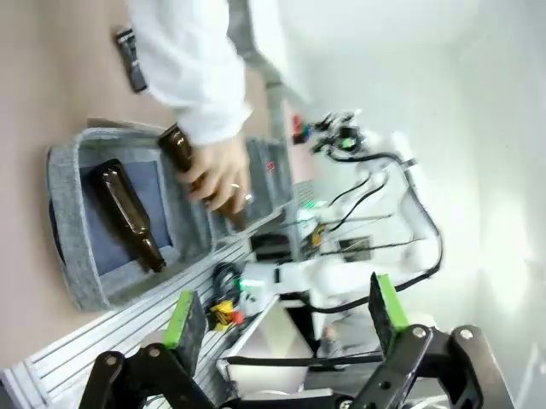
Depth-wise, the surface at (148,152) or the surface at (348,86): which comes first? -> the surface at (148,152)
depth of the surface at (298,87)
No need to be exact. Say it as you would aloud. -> two hundred sixty-one centimetres
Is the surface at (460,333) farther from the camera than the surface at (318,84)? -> no
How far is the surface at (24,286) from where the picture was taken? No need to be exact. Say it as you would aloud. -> twenty-seven centimetres
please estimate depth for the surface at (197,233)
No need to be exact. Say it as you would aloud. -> fifty-seven centimetres
